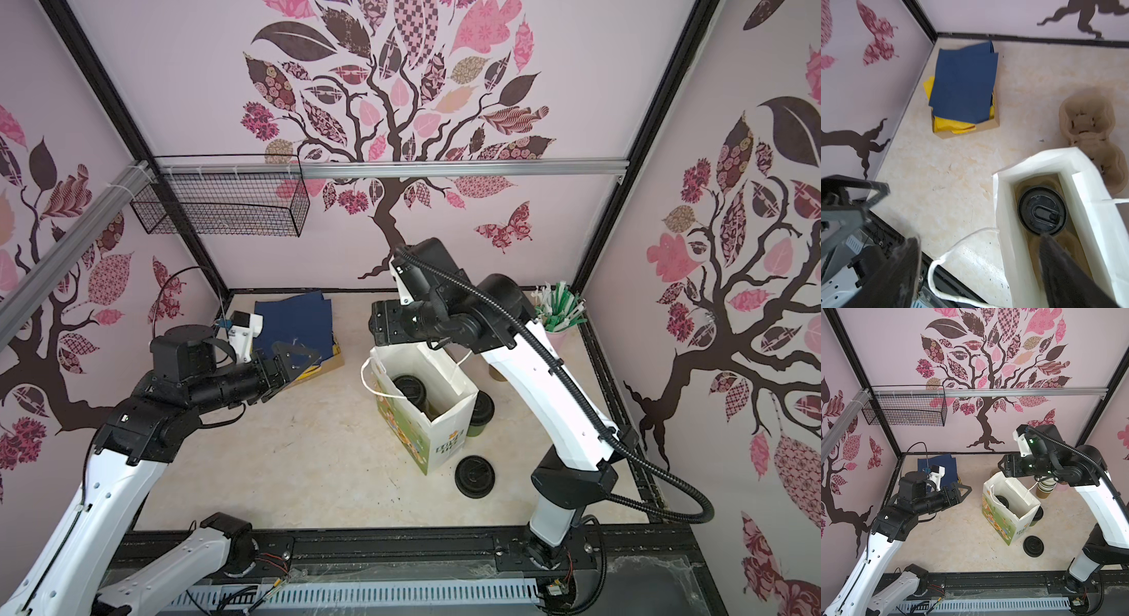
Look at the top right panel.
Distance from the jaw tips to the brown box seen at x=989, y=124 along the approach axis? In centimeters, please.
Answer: 41.9cm
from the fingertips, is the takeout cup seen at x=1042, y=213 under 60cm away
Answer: Yes
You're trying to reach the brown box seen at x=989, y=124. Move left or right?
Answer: Right
